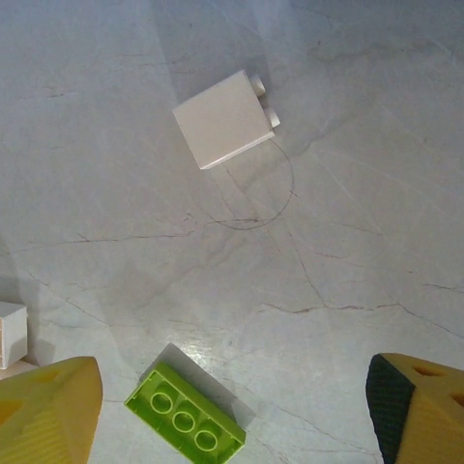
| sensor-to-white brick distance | 17.4 cm |
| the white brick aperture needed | 3.9 cm |
